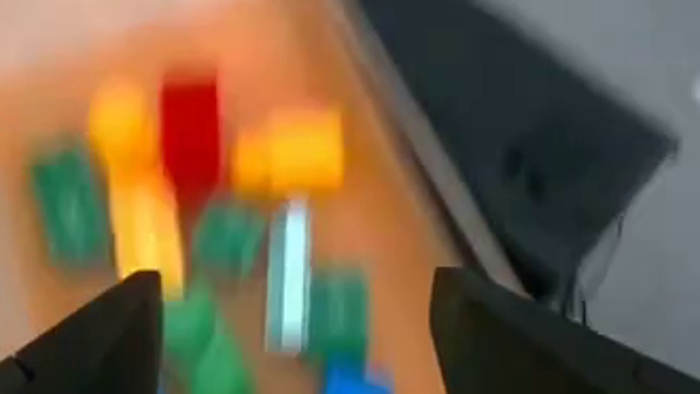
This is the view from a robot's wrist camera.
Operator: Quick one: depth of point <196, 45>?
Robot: 40.1cm
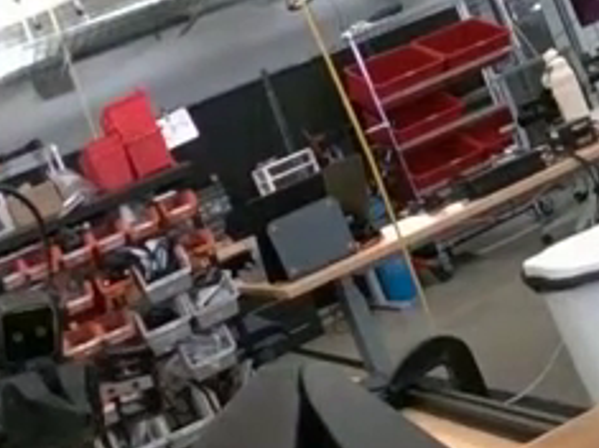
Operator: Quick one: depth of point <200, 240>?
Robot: 244.4cm
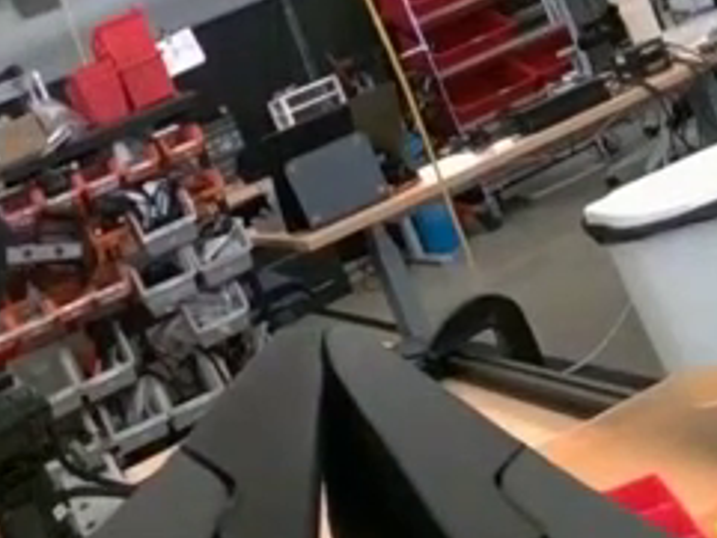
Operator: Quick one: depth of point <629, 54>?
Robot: 297.0cm
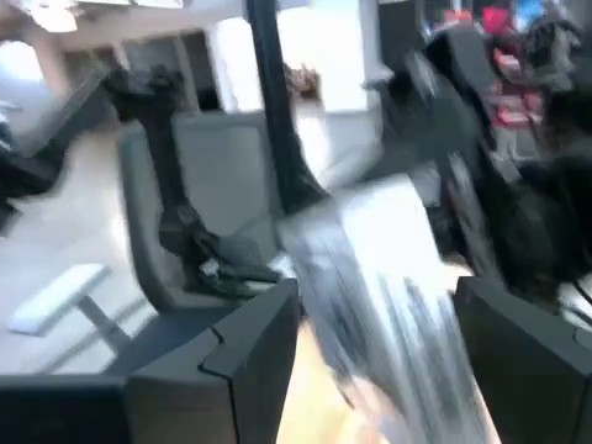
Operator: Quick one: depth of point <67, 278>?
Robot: 109.6cm
